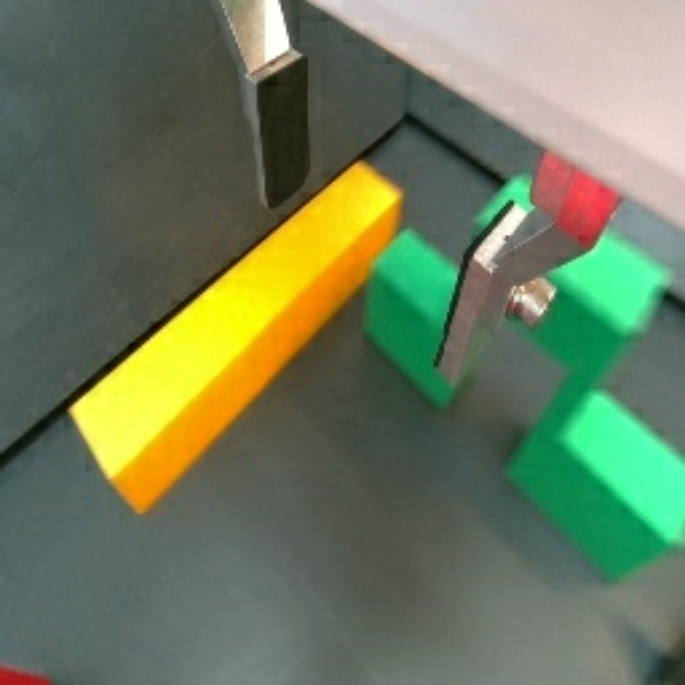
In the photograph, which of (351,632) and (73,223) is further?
(73,223)

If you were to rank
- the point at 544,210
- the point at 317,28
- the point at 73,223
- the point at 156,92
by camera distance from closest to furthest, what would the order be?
the point at 544,210 < the point at 73,223 < the point at 156,92 < the point at 317,28

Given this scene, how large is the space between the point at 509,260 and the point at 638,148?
4.9cm

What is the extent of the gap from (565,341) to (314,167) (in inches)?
8.10

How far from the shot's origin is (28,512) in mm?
207

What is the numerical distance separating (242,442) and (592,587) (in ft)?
0.592

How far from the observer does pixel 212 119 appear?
0.868ft

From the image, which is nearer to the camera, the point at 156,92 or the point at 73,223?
the point at 73,223

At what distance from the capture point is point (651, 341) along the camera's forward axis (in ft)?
0.864

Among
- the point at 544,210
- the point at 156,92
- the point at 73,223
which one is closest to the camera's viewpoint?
the point at 544,210

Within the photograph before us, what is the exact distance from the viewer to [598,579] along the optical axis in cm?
19.8

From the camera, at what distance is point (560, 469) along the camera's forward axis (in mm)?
189

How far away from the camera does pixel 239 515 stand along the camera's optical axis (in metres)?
0.208

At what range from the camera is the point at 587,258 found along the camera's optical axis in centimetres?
15.2

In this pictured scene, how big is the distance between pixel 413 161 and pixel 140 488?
0.269 m

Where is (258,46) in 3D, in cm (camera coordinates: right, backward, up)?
(-2.6, -14.2, 7.6)

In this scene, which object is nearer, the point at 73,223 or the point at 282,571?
the point at 282,571

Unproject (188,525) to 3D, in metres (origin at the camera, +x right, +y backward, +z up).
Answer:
(-0.072, -0.206, -0.067)

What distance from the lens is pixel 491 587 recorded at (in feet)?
0.640

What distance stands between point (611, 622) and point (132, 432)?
22.7cm

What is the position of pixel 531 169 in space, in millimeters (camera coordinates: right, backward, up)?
(149, -316, 100)

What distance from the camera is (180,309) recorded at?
0.869ft

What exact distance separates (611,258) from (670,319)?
16.8 cm
